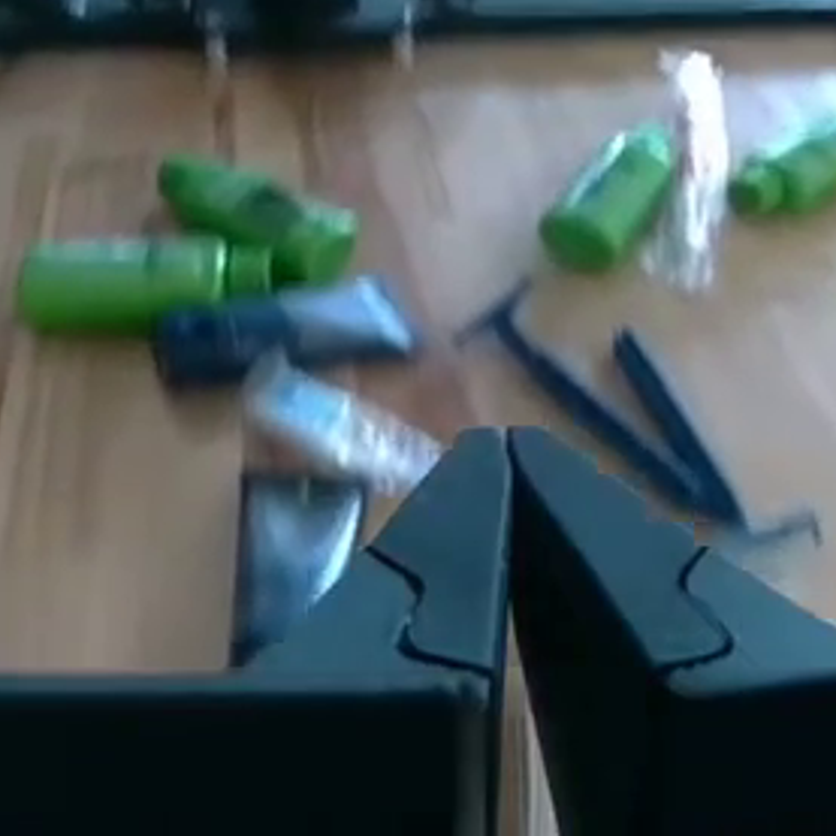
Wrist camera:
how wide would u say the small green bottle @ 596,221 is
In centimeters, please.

4 centimeters.

